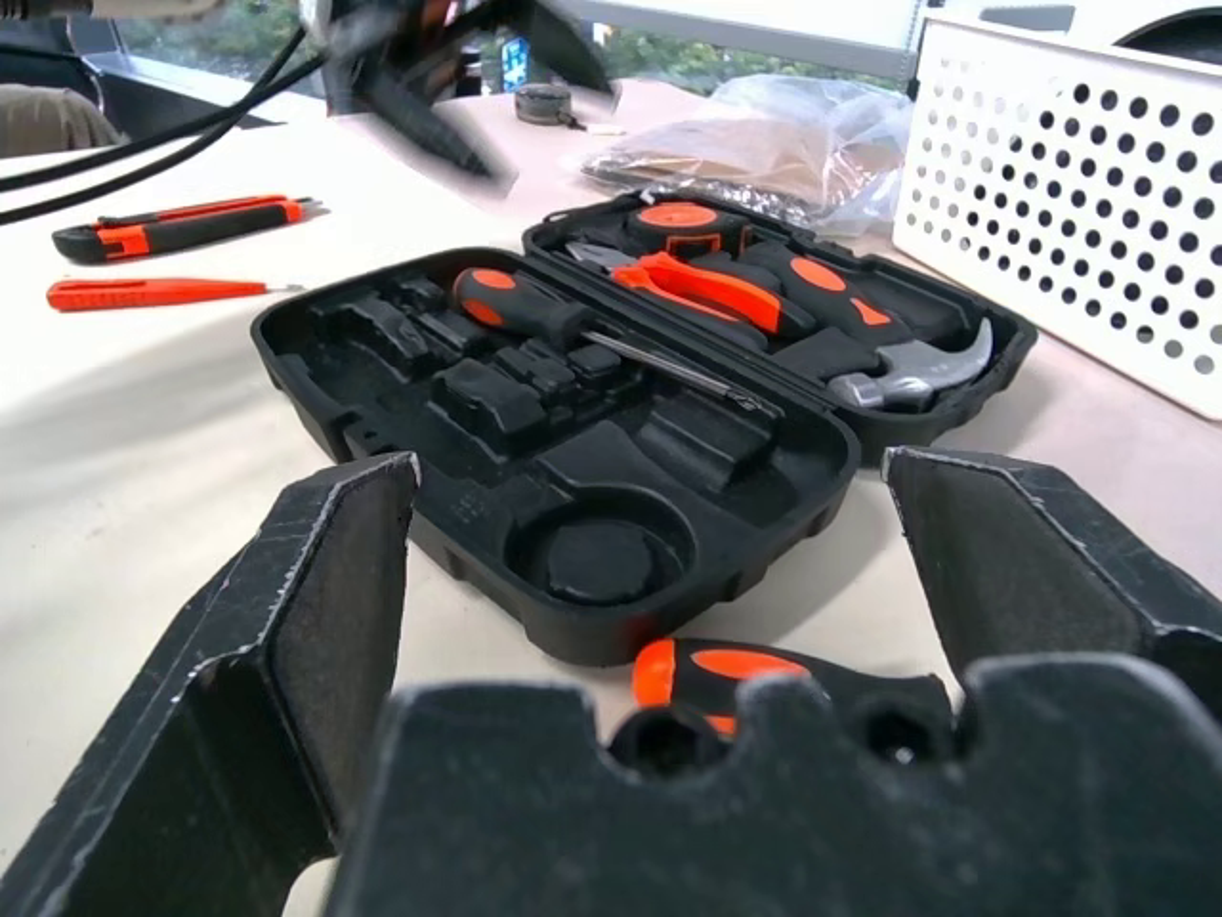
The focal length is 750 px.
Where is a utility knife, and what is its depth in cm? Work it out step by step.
Location: (167, 230)
Edges: (57, 248), (324, 209)
Size in the image = sqrt((324 - 57)**2 + (248 - 209)**2) = 270 px
Real size ~ 17.0 cm
Distance from the camera = focal length * real size / size in the image = 750 * 17.0 / 270 = 47.2 cm
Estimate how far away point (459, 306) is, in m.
0.374
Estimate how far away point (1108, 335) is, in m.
0.383
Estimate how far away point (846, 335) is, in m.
0.347
